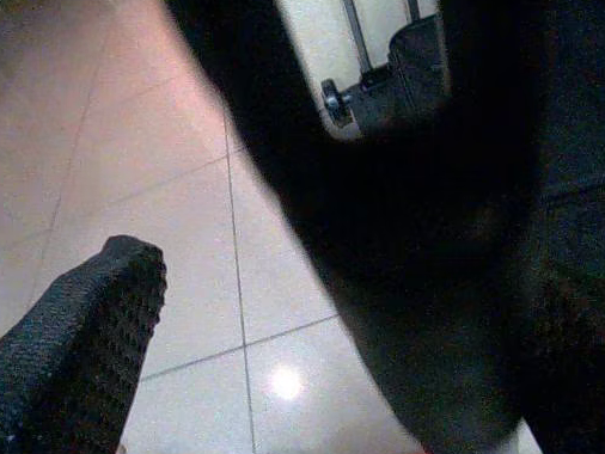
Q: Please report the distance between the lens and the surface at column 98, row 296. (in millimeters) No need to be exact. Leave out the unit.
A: 73
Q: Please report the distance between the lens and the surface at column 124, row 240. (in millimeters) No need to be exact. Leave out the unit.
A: 92
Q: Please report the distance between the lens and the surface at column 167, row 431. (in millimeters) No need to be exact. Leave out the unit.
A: 811
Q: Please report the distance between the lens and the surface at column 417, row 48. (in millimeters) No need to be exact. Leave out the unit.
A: 802
